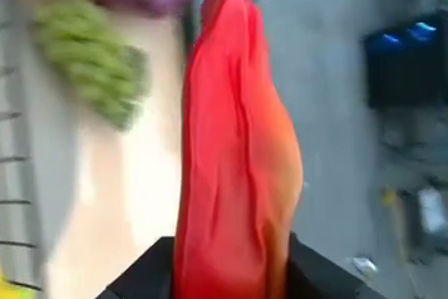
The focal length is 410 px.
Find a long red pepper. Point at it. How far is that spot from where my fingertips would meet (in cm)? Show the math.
Where the fingertips would meet: at (210, 259), depth ≈ 10.9 cm
Long red pepper: at (229, 127), depth ≈ 10.1 cm
Forward = object depth - fingertip depth = 10.1 - 10.9 = -0.8 cm
Right of the fingertips ≈ 0.4 cm
Down from the fingertips ≈ -3.4 cm
Straight-line distance = √(forward² + right² + down²) = √((-0.8)² + 0.4² + (-3.4)²) = 3.5 cm
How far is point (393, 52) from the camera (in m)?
2.766
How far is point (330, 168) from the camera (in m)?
2.534
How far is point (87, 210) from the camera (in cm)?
42.5
